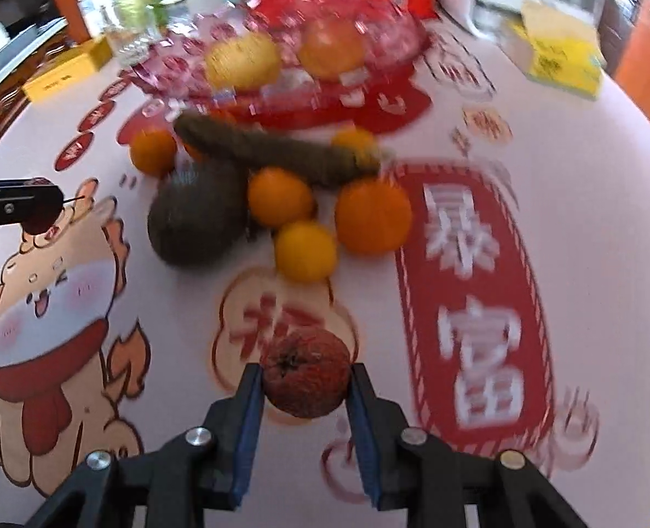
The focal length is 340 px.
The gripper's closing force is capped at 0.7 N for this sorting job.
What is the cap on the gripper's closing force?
0.7 N

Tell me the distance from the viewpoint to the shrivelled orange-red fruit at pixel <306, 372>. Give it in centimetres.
roughly 10.2 cm

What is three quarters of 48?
36

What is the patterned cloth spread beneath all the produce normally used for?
Covering and protecting a table

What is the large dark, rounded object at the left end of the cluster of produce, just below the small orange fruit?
Probably an avocado

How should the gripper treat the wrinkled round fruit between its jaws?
Hold it with light, steady pressure so that it doesn't get crushed.

